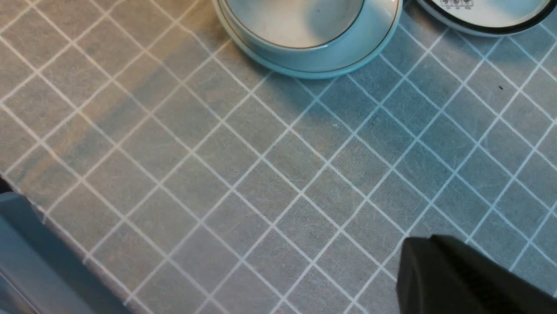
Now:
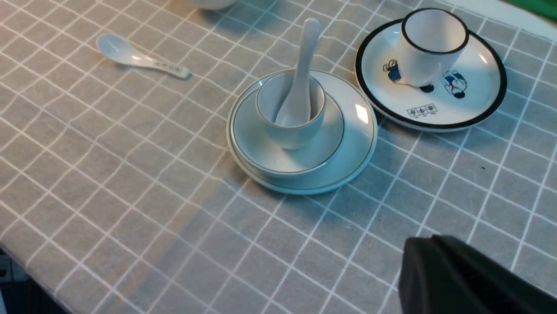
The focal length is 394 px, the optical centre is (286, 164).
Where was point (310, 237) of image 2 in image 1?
[290, 128]
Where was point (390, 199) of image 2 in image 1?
[391, 102]
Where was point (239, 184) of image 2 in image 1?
[216, 44]
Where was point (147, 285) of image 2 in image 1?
[86, 146]
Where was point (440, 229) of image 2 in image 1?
[435, 148]
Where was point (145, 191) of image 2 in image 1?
[92, 26]
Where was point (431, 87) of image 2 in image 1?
out of view
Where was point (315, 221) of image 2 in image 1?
[299, 110]
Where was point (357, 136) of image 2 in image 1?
[376, 16]
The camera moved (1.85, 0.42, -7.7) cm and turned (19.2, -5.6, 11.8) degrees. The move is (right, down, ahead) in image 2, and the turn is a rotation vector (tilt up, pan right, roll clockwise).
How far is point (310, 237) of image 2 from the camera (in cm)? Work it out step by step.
Same point in image 1: (290, 128)
Lens distortion: small
Corrected for the turn = (290, 128) rotated by (-19.2, 5.6, -11.8) degrees = (336, 257)
Parallax in x = 336 - 310 = 26 px
Pixels from centre = 336 - 286 = 50 px
Depth = (focal length × move right - pixels from centre × move ahead) / parallax = (394 × 1.85 - 50 × (-7.7)) / 26 = (728.9 - (-385)) / 26 = 1113.9 / 26 = 42.8 cm
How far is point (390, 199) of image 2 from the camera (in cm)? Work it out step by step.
Same point in image 1: (391, 102)
Lens distortion: small
Corrected for the turn = (391, 102) rotated by (-19.2, 5.6, -11.8) degrees = (431, 210)
Parallax in x = 431 - 390 = 41 px
Pixels from centre = 431 - 286 = 145 px
Depth = (focal length × move right - pixels from centre × move ahead) / parallax = (394 × 1.85 - 145 × (-7.7)) / 41 = (728.9 - (-1116.5)) / 41 = 1845.4 / 41 = 45.0 cm
